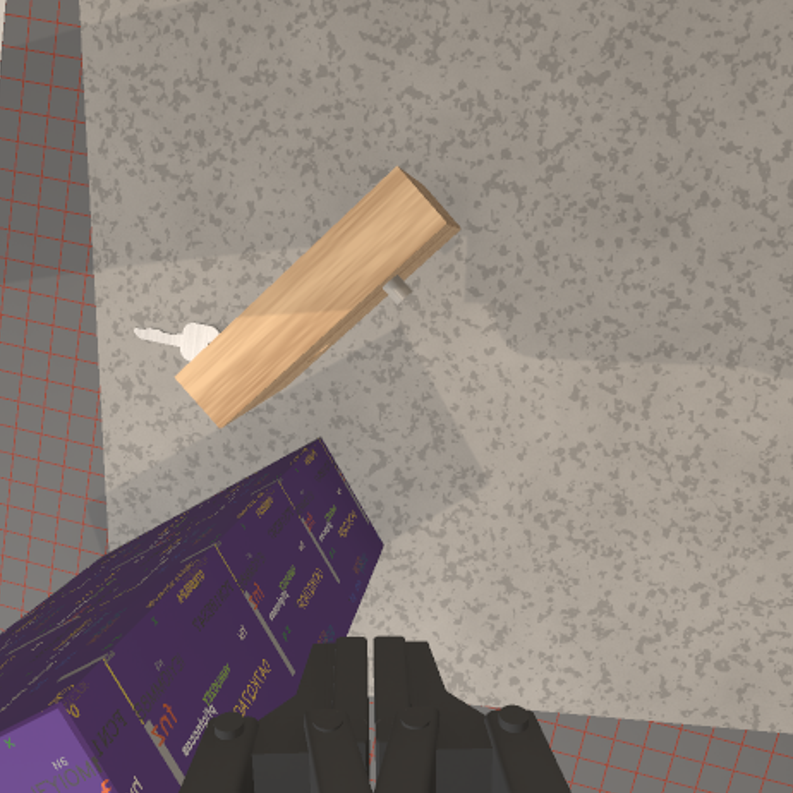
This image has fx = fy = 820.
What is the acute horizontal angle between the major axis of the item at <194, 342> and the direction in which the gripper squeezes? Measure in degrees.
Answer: 11
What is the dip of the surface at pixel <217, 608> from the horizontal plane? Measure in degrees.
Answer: 90
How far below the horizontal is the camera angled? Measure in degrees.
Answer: 77
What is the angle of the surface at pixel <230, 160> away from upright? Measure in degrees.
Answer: 90
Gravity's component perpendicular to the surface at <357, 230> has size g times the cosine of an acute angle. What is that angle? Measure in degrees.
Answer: 0
